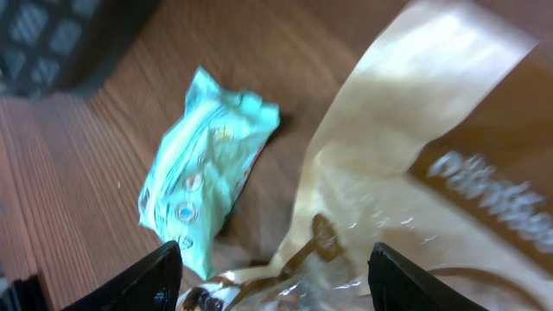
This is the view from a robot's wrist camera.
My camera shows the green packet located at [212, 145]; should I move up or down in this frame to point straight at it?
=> Head up to aim at the green packet located at [212, 145].
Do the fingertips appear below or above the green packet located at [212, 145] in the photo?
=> The fingertips appear below the green packet located at [212, 145] in the photo.
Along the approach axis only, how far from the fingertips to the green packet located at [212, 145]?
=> 69mm forward.
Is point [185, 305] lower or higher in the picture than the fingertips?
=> Point [185, 305] is lower in the picture.
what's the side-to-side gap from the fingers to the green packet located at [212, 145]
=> About 34mm to the left.
